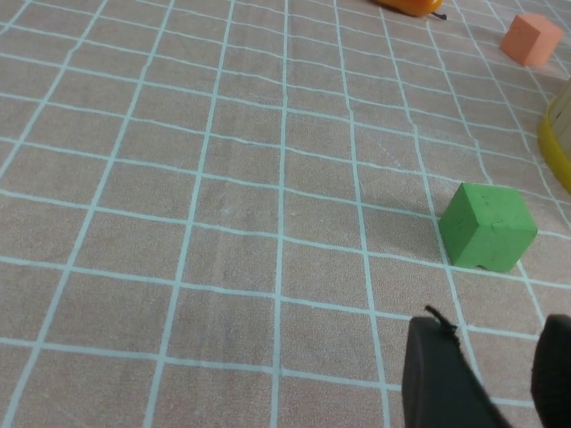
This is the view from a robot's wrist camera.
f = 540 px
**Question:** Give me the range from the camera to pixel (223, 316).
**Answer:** 25.1 cm.

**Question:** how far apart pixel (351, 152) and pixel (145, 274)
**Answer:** 17.3 cm.

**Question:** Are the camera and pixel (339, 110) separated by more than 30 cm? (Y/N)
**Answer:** Y.

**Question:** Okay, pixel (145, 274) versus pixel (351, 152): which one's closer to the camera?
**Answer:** Pixel (145, 274).

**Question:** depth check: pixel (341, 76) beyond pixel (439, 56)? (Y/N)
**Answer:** N.

